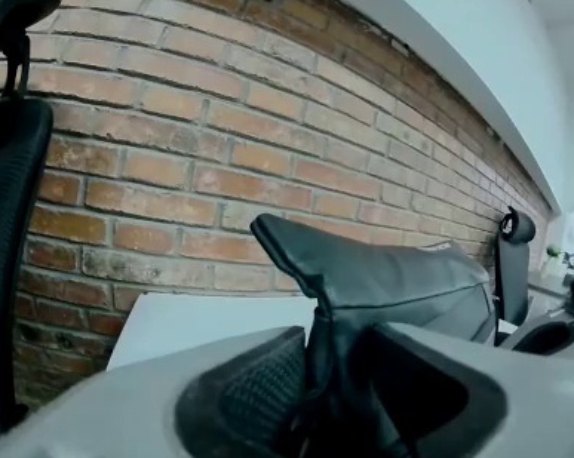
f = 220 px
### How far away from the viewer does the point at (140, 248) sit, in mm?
376 mm

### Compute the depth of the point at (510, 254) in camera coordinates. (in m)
0.685 m

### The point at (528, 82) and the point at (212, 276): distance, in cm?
143.9 cm

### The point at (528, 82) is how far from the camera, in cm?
52.4 cm

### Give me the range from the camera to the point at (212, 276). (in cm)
42.6 cm

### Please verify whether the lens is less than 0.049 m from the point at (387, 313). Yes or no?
No

